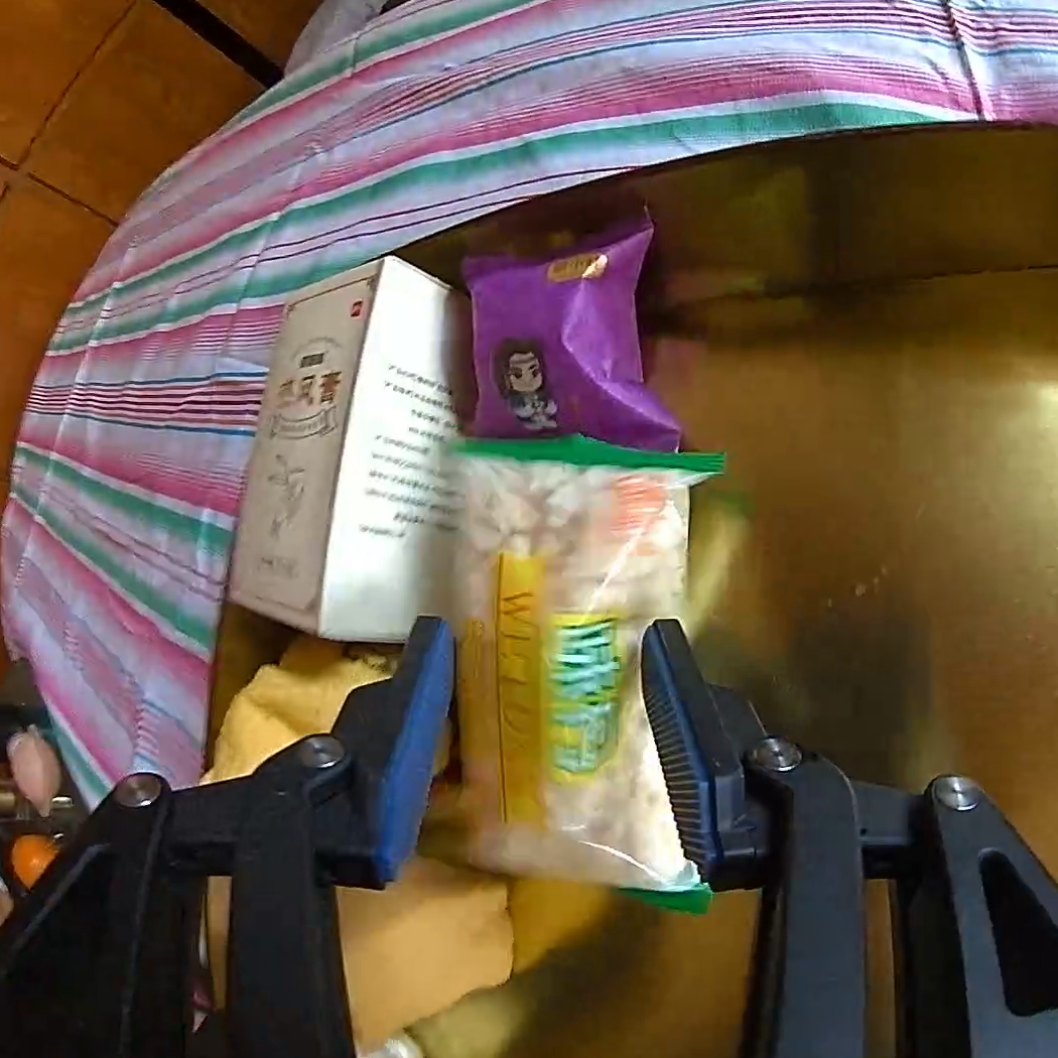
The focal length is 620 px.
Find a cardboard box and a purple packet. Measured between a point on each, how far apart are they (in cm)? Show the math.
Cardboard box: pixel (347, 519), depth ≈ 14.3 cm
Purple packet: pixel (554, 322), depth ≈ 13.9 cm
Difference in the image plane ≈ 6.7 cm
Depth difference = 14.3 − 13.9 = 0.4 cm
Distance = √(difference in the image plane² + depth difference²) = √(6.7² + 0.4²) = 6.7 cm
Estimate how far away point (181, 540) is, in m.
0.28
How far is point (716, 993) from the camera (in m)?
0.11
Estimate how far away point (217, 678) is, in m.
0.16
